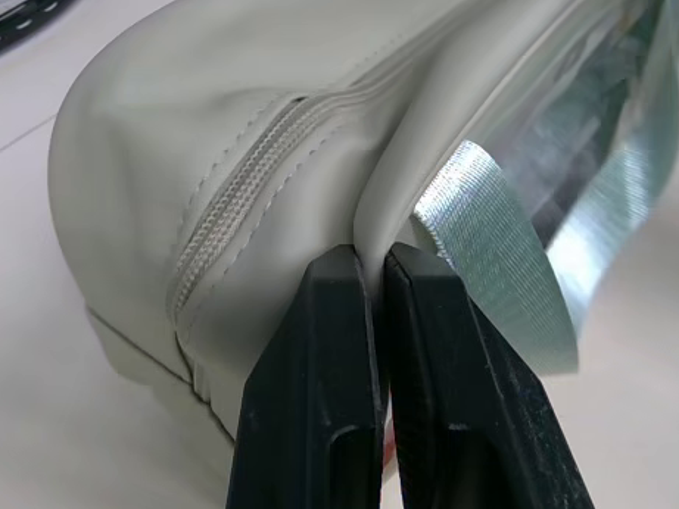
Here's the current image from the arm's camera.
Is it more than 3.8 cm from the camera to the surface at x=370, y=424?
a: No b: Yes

b

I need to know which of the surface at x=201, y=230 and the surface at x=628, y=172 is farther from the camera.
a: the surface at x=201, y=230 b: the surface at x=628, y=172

b

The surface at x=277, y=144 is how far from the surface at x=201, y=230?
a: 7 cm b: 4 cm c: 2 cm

c

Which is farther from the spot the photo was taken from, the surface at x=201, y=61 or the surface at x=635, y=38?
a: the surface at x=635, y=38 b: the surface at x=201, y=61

a

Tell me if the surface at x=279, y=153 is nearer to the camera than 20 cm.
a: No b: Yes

b

